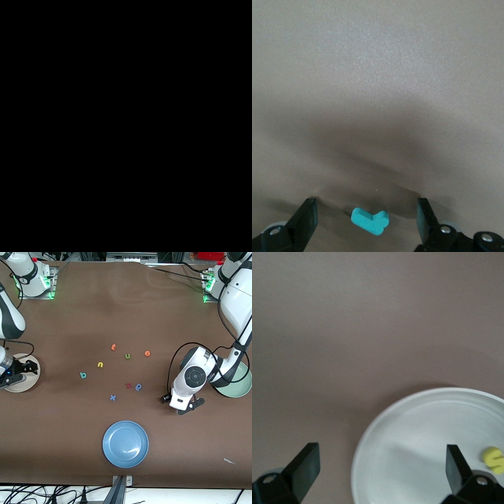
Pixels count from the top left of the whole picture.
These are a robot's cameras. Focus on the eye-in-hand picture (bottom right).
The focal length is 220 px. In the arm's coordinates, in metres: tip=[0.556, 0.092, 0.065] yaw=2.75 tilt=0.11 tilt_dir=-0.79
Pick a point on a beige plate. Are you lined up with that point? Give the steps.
Beige plate: pixel (430, 423)
Where the gripper would land: (394, 424)
Error right in the image ≈ 0.038 m
Error up in the image ≈ -0.001 m
Image right, in the arm's axes = (cos(yaw), sin(yaw)) = (cos(2.75), sin(2.75)) = (-0.924, 0.382)
Image up, in the arm's axes = (-sin(yaw), cos(yaw)) = (-0.382, -0.924)
Move = error right × image right + error up × image up = 0.038 × (-0.924, 0.382) + (-0.001) × (-0.382, -0.924) = (-0.035, 0.015) m
New position = tip + move = (0.556, 0.092) + (-0.035, 0.015) = (0.521, 0.107) m
Distance to move = √((-0.035)² + 0.015²) = 0.038 m
Lined up (within 0.02 m)? 0.038 ≥ 0.02, so no
